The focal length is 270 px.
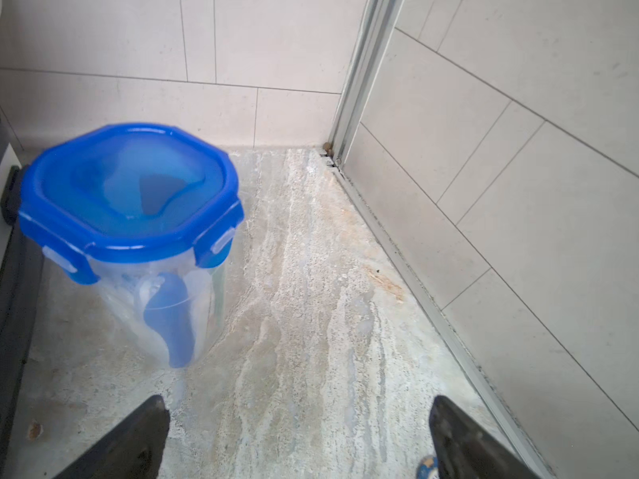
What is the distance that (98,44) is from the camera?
0.975ft

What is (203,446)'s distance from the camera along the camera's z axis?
0.17m

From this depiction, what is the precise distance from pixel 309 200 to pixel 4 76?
1.216 feet

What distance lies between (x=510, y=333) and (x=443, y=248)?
4.40 inches

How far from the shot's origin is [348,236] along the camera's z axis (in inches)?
13.88

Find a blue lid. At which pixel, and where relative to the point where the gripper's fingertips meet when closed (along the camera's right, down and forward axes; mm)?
(130, 187), offset (-83, -81, 35)

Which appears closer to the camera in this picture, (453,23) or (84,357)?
(84,357)

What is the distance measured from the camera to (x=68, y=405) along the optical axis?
16.2 cm

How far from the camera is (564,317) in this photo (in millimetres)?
250

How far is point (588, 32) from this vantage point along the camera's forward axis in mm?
234

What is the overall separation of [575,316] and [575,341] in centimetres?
2.0

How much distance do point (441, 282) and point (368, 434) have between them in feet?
0.71

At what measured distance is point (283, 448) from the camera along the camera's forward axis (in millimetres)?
187

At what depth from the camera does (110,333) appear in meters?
0.20

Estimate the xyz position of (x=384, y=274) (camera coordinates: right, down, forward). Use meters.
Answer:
(0.075, 0.040, 0.328)

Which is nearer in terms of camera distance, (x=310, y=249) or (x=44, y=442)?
(x=44, y=442)

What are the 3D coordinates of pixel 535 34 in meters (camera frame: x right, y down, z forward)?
(0.181, -0.162, 0.262)

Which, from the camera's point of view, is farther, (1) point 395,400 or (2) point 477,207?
(2) point 477,207
